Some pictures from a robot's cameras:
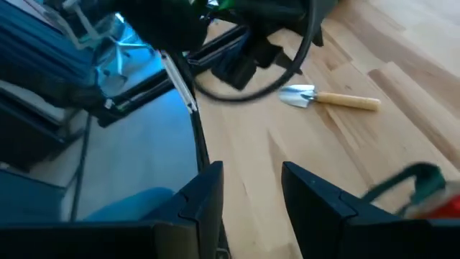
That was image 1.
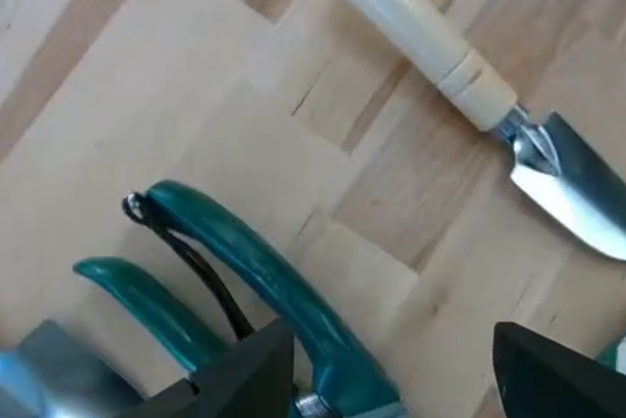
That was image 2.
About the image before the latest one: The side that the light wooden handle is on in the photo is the right.
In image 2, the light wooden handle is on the right.
